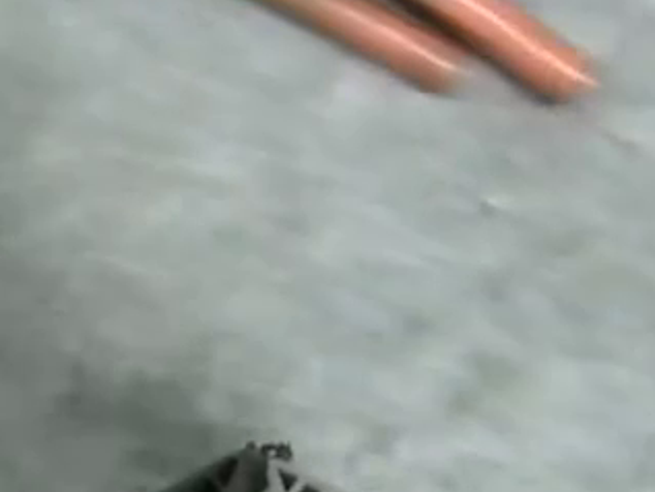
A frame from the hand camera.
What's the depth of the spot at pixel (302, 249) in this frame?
Approximately 6.5 in.
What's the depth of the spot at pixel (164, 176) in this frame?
Close to 6.7 in.
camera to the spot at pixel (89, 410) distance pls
I'd estimate 6.4 in.
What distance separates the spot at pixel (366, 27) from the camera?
6.5 in.
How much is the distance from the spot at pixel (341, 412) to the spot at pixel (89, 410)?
Roughly 1.8 in.
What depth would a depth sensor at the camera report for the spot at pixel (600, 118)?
The spot at pixel (600, 118) sits about 6.2 in away.
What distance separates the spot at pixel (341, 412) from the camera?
Estimated at 6.2 in.
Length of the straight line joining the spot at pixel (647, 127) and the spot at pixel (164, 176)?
Roughly 3.3 in in a straight line.
